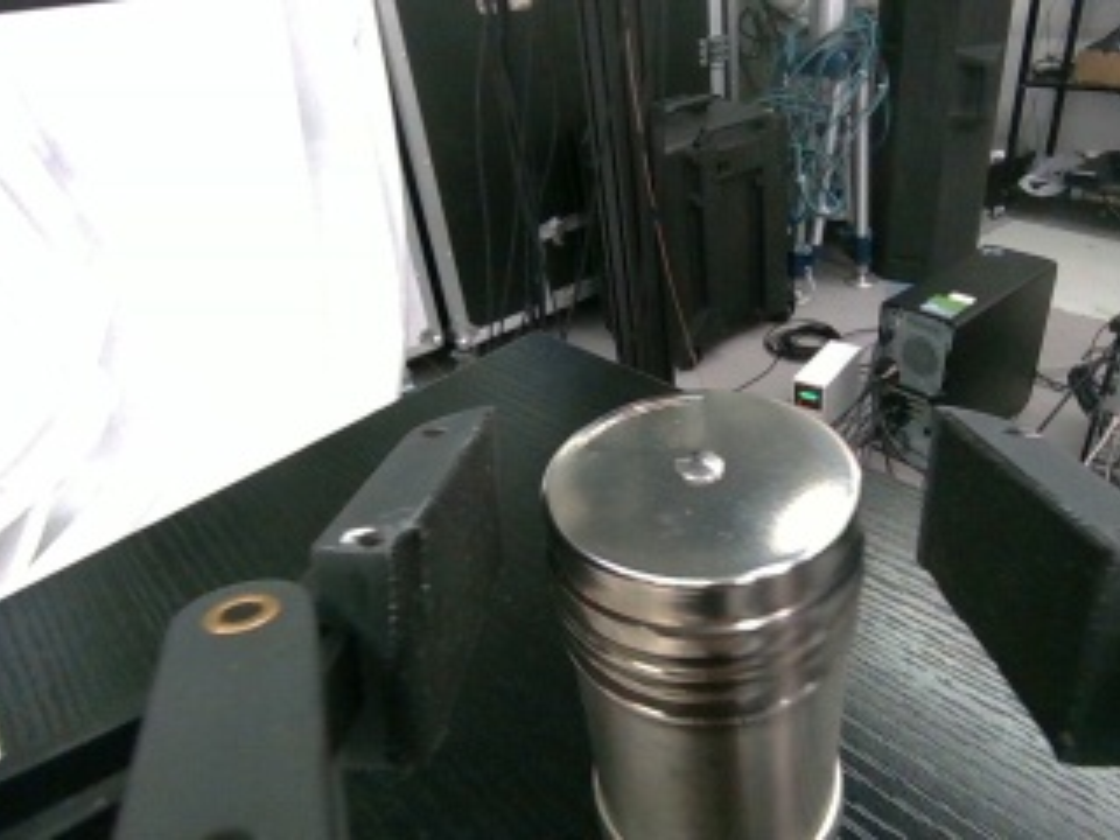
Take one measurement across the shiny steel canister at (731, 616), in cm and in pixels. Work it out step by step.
Real size: about 3.0 cm
Opposite edges: (565, 616), (852, 616)
Size in pixels = 852 - 565 = 287 px
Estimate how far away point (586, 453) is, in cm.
9.4
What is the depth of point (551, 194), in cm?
198.1
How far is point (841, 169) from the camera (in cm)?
211.4
